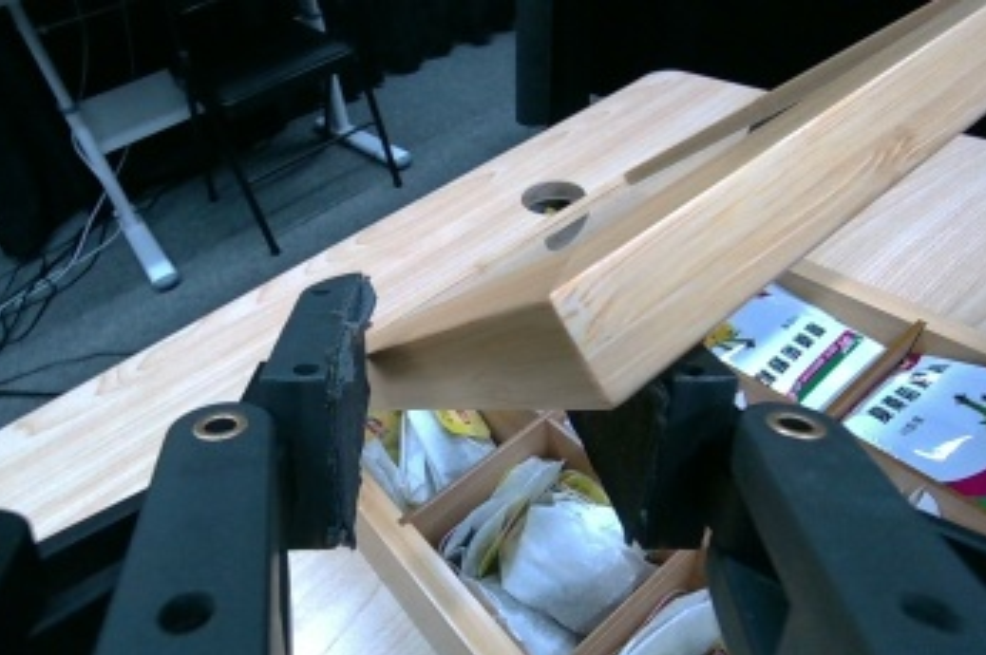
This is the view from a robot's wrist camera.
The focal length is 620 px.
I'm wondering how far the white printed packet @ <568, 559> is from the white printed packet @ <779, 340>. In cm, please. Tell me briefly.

Looks like 13.5 centimetres.

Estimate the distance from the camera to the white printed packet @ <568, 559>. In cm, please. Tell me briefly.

20.8 centimetres or so.

